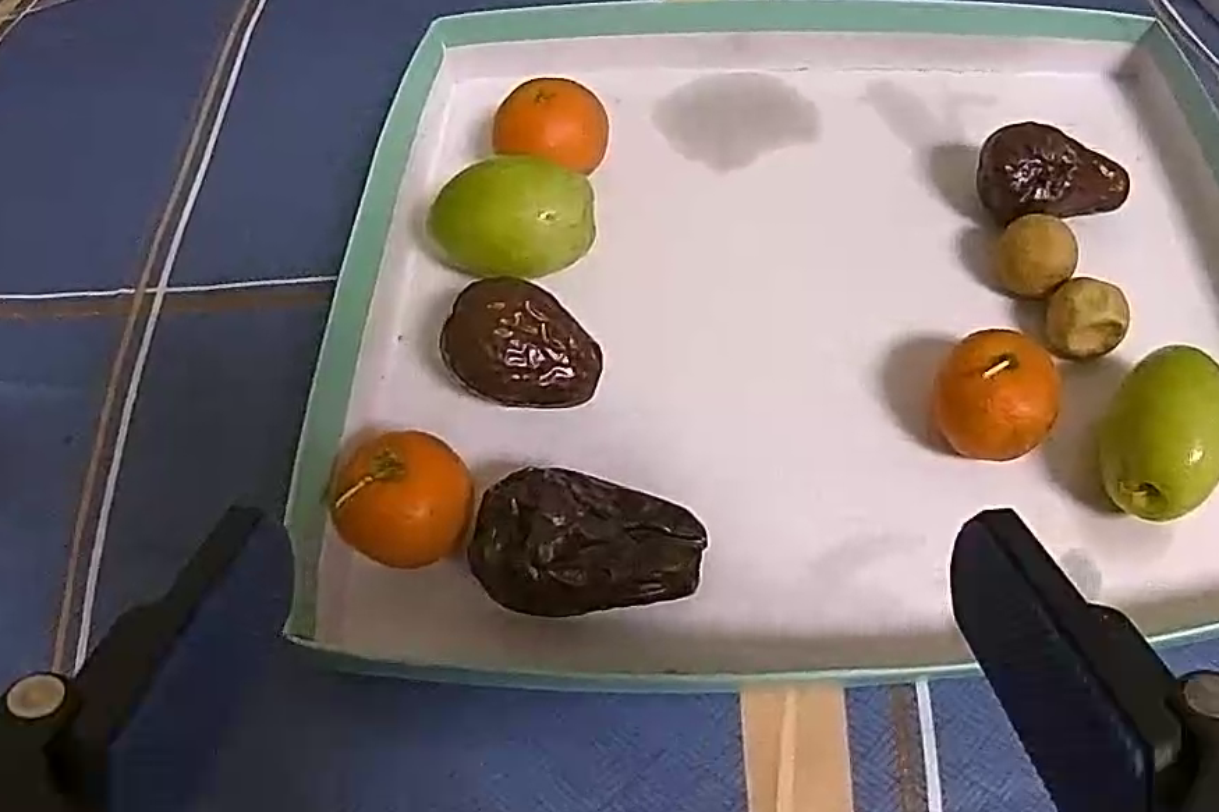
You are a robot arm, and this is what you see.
To start with the leftmost of the two items in the image, which should the arm pick up, the orange at (401, 497) or the dark wrinkled fruit at (587, 539)?
Answer:
the orange
Pushing the orange at (401, 497) in a straight line until it touches the dark wrinkled fruit at (587, 539): which way does the orange at (401, 497) travel in the camera's view, left or right?
Answer:
right
If the image is covered over from the top downward, is the dark wrinkled fruit at (587, 539) hidden before the green fruit at (513, 216)?
Answer:
no
